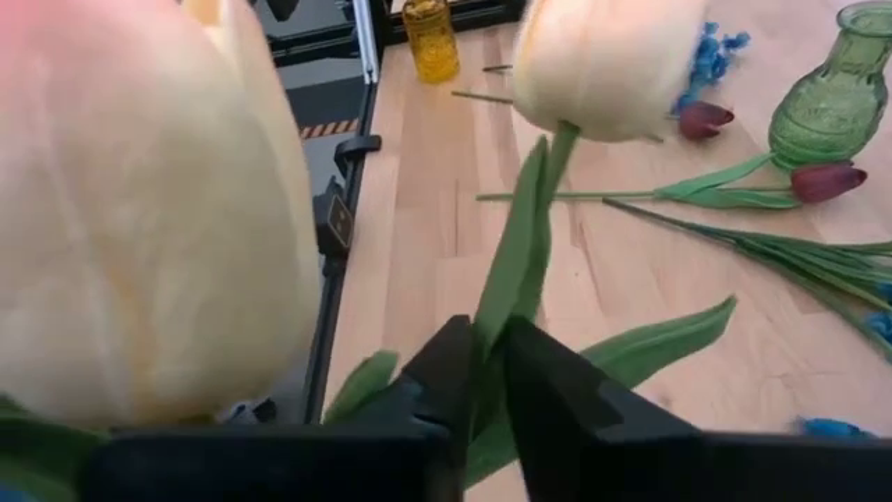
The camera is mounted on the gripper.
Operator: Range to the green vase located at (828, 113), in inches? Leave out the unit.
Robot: 14.5
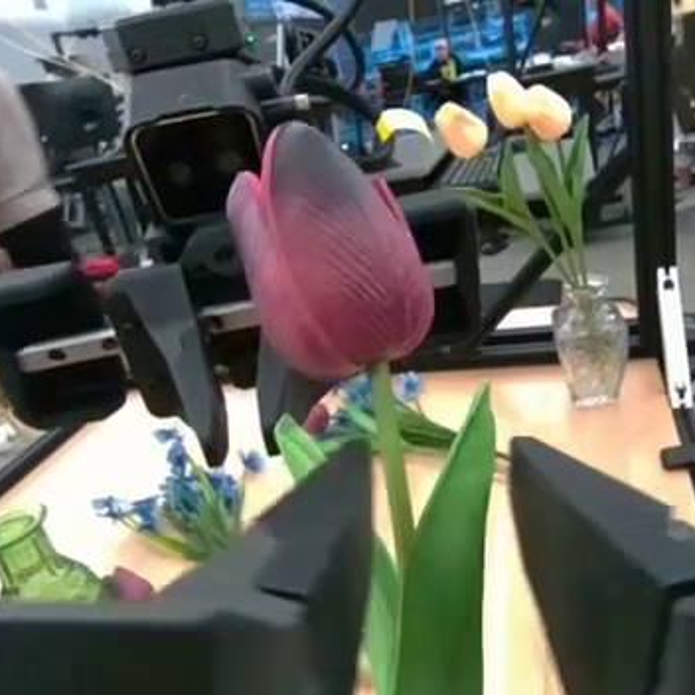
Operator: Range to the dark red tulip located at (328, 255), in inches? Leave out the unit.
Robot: 4.3
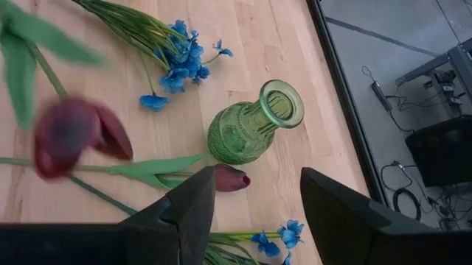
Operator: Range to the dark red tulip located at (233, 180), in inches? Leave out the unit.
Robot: 11.1
